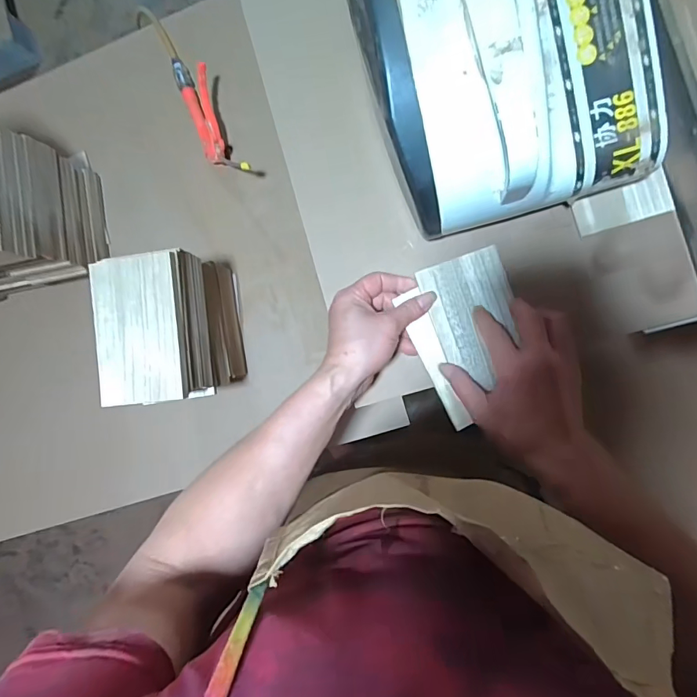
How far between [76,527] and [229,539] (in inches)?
61.26

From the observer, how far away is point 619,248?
0.49m

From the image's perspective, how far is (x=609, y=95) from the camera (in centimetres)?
40.4

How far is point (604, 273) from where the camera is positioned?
1.622 ft

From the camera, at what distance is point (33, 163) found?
604mm

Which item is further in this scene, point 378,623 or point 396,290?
point 396,290

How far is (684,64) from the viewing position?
0.41 meters

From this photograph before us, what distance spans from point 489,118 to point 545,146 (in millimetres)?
60

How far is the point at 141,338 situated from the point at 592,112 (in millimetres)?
499

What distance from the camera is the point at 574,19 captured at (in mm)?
396

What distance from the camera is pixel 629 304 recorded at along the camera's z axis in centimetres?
49.5

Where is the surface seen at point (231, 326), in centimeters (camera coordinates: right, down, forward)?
(-17.0, -3.2, 65.2)

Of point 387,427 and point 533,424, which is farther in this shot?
point 387,427

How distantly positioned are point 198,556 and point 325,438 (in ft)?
0.47

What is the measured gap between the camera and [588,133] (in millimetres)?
411

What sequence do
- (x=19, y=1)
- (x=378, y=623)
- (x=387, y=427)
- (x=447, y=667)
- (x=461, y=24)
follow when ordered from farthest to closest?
1. (x=19, y=1)
2. (x=387, y=427)
3. (x=461, y=24)
4. (x=378, y=623)
5. (x=447, y=667)

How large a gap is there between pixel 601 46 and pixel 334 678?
51.1 centimetres

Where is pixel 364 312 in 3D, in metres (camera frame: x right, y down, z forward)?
(0.016, -0.037, 0.453)

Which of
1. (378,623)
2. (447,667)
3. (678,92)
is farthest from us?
(678,92)

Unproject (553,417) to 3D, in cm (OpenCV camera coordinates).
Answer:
(18.3, 6.1, 40.1)

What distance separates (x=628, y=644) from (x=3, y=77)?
88.65 inches

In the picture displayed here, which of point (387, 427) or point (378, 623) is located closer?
point (378, 623)

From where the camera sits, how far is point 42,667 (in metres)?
0.23
